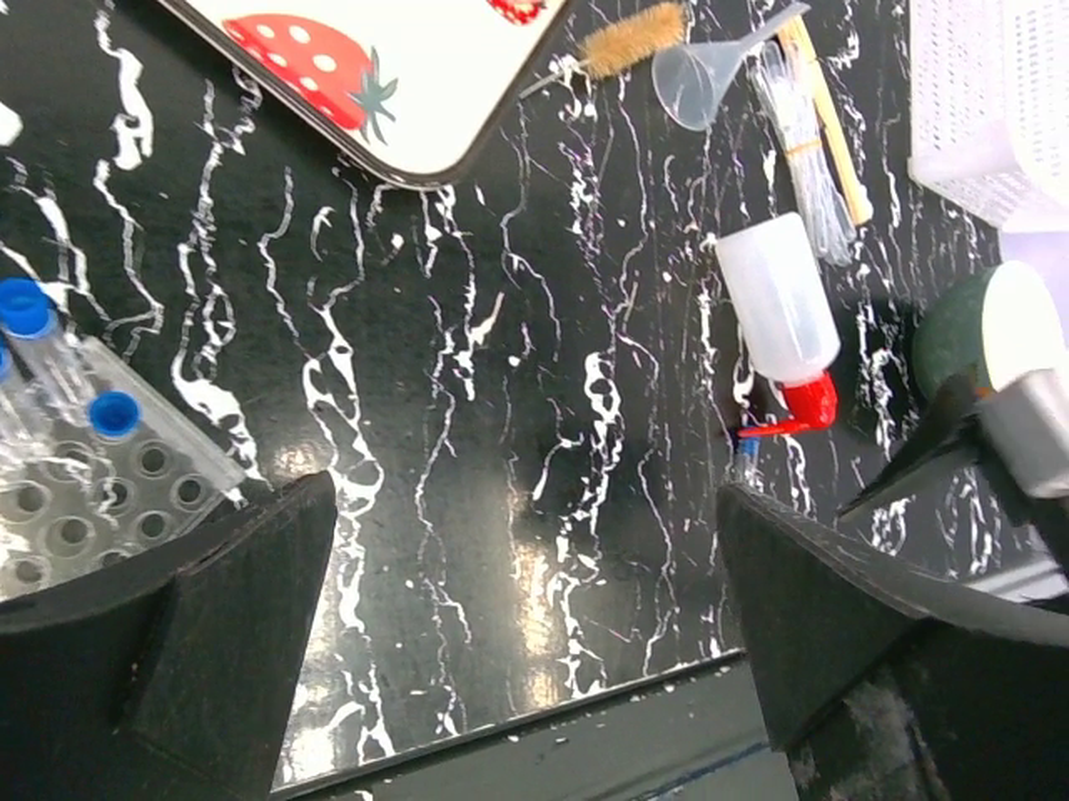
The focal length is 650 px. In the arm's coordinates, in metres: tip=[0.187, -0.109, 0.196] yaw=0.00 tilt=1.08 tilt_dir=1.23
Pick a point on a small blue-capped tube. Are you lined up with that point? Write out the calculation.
Small blue-capped tube: at (112, 409)
Going straight down, the gripper lands at: (323, 485)
Offset right in the picture: about -0.084 m
Offset up in the picture: about 0.022 m
Picture right, in the arm's axes = (cos(yaw), sin(yaw)) = (cos(0.00), sin(0.00)) = (1.000, 0.000)
Picture up, in the arm's axes = (-sin(yaw), cos(yaw)) = (0.000, 1.000)
Move = offset right * picture right + offset up * picture up = -0.084 * (1.000, 0.000) + 0.022 * (0.000, 1.000) = (-0.084, 0.022) m
Goal = tip + move = (0.187, -0.109) + (-0.084, 0.022) = (0.103, -0.087) m
Length of the move = sqrt((-0.084)^2 + 0.022^2) = 0.087 m
Lined up (within 0.02 m)? 0.087 >= 0.02, so no
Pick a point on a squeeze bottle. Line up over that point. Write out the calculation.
Squeeze bottle: at (765, 259)
Going straight down, the gripper lands at: (323, 485)
Offset right in the picture: about 0.265 m
Offset up in the picture: about 0.149 m
Picture right, in the arm's axes = (cos(yaw), sin(yaw)) = (cos(0.00), sin(0.00)) = (1.000, 0.000)
Picture up, in the arm's axes = (-sin(yaw), cos(yaw)) = (0.000, 1.000)
Move = offset right * picture right + offset up * picture up = 0.265 * (1.000, 0.000) + 0.149 * (0.000, 1.000) = (0.265, 0.149) m
Goal = tip + move = (0.187, -0.109) + (0.265, 0.149) = (0.452, 0.040) m
Length of the move = sqrt(0.265^2 + 0.149^2) = 0.304 m
Already lined up (within 0.02 m)? 0.304 >= 0.02, so no
